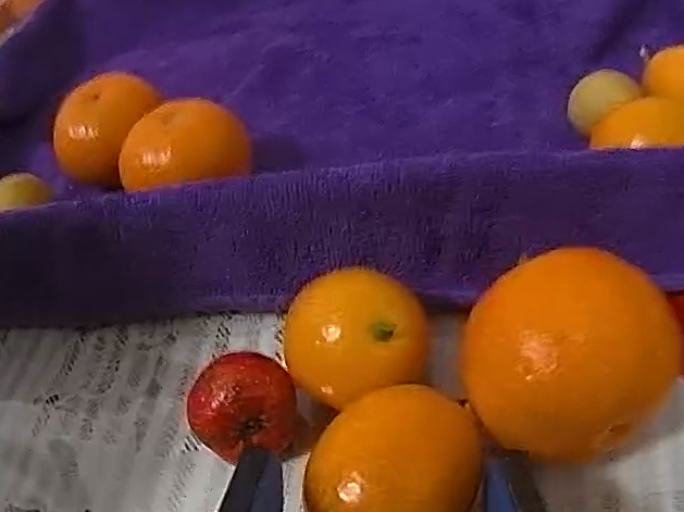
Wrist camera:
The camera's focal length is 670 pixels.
Input: Drawing a vertical line through the small red fruit seen at <243, 403>, how many of the big orange seen at <572, 352> and the small red fruit seen at <243, 403> lie strictly to its left in the picture: one or none?
Output: none
Input: Would it be wrong to say the big orange seen at <572, 352> is in the right half of the picture?
Output: no
